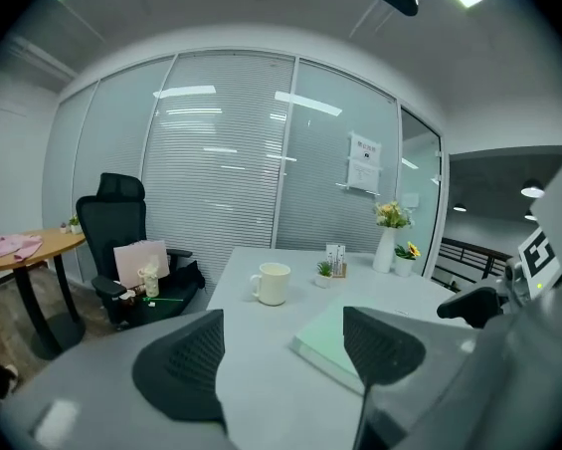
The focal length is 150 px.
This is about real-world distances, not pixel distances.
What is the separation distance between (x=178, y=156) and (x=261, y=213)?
725 millimetres

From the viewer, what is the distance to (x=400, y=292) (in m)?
0.446

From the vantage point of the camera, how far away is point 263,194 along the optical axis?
102.6cm

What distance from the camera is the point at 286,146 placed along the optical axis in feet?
3.262

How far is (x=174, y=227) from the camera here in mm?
957

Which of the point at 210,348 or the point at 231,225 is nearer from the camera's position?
the point at 210,348

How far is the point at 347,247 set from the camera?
3.867 feet

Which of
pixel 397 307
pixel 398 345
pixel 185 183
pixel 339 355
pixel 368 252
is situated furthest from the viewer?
pixel 368 252

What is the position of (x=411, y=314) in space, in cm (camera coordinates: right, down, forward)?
(38.3, 25.3, 31.0)

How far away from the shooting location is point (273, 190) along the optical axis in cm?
103.2

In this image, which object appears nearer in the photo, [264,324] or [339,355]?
[339,355]

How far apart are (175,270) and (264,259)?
0.724 metres

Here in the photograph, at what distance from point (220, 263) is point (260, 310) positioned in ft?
2.687

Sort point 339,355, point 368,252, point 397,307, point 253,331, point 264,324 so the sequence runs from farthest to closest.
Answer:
point 368,252 > point 397,307 > point 264,324 > point 253,331 > point 339,355

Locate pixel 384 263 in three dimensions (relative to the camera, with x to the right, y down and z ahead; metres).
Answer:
(0.514, 0.183, 0.642)

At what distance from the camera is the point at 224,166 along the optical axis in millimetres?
964

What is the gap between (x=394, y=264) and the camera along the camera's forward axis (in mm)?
697

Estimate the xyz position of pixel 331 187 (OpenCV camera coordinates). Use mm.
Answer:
(382, -286, 1094)

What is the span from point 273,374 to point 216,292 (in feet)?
0.869

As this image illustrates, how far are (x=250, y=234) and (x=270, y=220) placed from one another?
0.172 m

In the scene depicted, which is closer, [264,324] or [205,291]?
[264,324]

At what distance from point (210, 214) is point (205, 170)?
0.305 m

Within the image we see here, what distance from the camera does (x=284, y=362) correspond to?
18.7 centimetres
